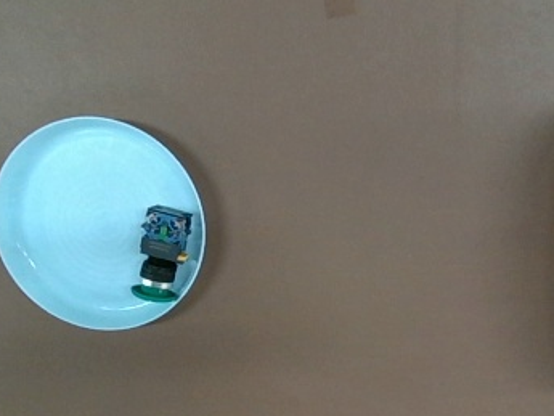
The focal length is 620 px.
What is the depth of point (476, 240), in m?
0.539
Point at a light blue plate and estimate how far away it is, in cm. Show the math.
Location: (76, 188)
Opposite edges: (98, 118), (98, 328)
Size in pixels = 328 - 118 = 210 px
Physical size: about 18.4 cm
Depth = focal length * physical size / size in pixels = 620 * 18.4 / 210 = 54.3 cm
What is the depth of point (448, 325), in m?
0.558
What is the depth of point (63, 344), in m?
0.581
